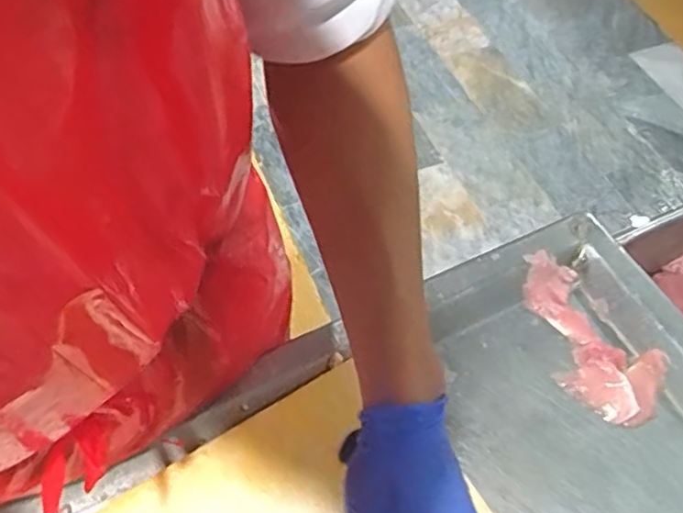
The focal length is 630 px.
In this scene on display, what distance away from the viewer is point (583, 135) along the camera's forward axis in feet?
6.63

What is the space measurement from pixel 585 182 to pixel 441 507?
5.597 ft

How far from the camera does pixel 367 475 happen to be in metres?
0.35

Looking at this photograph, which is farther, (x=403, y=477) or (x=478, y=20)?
(x=478, y=20)

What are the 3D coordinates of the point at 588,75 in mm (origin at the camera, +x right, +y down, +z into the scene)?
(857, -628, 2211)

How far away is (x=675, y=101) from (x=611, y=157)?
0.45m

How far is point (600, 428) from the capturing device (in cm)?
52.3

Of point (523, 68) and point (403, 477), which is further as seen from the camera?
point (523, 68)

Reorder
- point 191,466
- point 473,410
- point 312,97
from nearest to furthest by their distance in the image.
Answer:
point 312,97 → point 191,466 → point 473,410

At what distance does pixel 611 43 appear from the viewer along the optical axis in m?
2.29

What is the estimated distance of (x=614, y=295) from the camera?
22.73 inches

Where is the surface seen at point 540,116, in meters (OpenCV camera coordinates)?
(0.634, -0.447, 2.024)

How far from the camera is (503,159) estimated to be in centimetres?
194.4

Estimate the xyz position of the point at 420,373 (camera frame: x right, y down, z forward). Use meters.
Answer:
(0.044, 0.066, 0.357)

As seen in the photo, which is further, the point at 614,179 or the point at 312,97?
the point at 614,179

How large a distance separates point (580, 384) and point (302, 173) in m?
0.33

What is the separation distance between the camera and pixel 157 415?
41.5 centimetres

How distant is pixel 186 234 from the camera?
28.1 cm

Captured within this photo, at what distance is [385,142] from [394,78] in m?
0.04

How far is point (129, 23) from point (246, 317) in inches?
11.41

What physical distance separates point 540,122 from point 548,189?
0.837 ft

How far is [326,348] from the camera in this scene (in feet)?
1.71

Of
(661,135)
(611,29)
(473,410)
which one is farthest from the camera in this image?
(611,29)
